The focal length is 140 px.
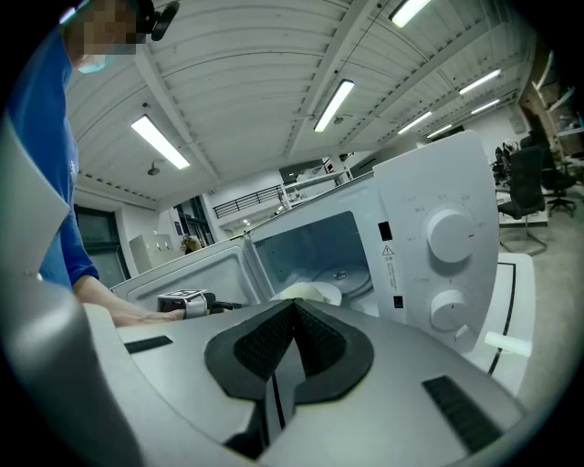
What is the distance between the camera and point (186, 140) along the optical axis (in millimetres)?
1434

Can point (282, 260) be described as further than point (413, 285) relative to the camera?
Yes

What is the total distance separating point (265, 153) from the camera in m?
3.184

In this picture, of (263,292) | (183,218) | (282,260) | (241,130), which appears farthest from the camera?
(183,218)

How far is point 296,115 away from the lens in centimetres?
208.1

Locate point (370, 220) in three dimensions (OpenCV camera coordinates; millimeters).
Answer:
(89, -14, 149)

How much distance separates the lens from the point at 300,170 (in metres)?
4.573

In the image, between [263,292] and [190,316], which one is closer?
[190,316]

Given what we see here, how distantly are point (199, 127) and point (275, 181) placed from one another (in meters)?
3.494

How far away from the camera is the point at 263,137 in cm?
249.4

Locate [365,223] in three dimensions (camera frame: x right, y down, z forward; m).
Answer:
(0.085, -0.010, 0.156)

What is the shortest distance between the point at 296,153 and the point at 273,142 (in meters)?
0.925

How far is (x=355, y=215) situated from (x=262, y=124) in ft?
9.276

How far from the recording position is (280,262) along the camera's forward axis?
0.428 metres

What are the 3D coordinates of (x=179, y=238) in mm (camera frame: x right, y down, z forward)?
(-3530, 184, 3493)

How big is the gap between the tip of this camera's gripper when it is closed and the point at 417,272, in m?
0.126

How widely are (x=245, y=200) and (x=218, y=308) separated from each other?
5111mm

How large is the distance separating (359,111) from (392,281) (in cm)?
386.0

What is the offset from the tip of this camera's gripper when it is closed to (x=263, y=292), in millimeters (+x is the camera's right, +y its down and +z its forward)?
(-81, 114, 255)

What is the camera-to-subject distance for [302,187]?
11.105 feet

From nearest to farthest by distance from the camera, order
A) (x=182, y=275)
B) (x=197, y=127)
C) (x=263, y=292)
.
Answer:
(x=182, y=275) → (x=263, y=292) → (x=197, y=127)

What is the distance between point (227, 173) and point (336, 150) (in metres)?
3.248

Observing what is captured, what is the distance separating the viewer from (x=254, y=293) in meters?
0.349

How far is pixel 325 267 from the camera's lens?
475 millimetres

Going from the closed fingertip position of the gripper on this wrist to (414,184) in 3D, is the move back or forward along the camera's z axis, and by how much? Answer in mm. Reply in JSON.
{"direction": "back", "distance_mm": 20}

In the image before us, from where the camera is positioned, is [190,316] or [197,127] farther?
[197,127]

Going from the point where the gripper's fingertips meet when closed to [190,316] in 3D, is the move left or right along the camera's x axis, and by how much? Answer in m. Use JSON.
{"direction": "left", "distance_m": 0.122}
